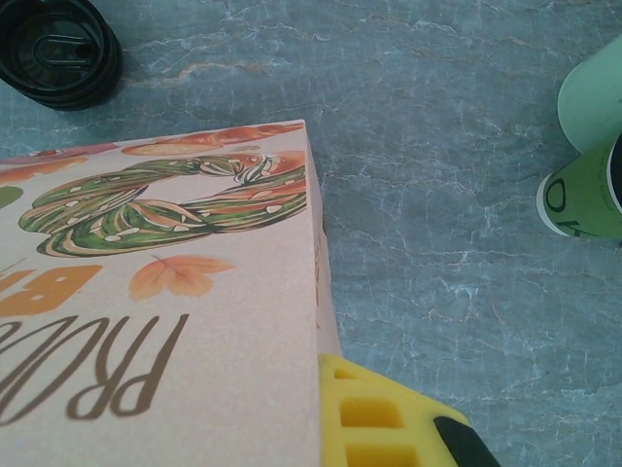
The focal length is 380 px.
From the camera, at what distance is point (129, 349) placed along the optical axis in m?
0.060

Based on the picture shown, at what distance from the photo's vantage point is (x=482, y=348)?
32.1cm

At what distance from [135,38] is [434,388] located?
0.407m

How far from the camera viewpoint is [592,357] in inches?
12.70

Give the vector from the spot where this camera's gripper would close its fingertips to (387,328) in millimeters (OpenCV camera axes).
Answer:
(61, 48, 228)

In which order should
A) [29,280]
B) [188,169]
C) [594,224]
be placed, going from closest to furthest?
[29,280] < [188,169] < [594,224]

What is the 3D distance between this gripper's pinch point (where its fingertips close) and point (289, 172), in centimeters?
8.0

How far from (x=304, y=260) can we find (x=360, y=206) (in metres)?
0.251

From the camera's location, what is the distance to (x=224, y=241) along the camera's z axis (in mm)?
94

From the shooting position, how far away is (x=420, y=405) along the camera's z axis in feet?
0.219

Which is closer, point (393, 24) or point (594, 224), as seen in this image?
point (594, 224)

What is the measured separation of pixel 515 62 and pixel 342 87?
0.163 m

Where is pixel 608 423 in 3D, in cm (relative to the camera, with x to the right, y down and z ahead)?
(24.7, 16.2, 31.7)

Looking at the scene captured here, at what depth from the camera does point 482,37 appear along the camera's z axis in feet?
1.149

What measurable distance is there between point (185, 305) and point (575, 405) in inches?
14.69

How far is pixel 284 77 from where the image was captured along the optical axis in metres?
0.343

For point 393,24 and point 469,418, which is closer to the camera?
point 469,418

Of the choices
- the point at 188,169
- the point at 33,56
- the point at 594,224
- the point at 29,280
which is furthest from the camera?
the point at 33,56

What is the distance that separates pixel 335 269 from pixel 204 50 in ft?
0.756

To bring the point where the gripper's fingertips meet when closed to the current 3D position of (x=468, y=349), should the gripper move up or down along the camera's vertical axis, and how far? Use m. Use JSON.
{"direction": "down", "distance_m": 0.066}

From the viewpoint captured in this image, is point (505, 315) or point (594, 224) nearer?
point (594, 224)

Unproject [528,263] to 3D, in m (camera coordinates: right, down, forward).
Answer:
(0.186, 0.029, 0.330)

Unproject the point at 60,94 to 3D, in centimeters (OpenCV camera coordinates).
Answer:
(-20.3, -10.8, 30.0)

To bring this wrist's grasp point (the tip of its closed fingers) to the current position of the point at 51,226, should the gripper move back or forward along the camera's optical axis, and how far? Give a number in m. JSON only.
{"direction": "forward", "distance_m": 0.019}

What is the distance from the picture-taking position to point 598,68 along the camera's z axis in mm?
303

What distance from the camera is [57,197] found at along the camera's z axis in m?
0.139

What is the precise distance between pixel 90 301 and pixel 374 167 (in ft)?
0.944
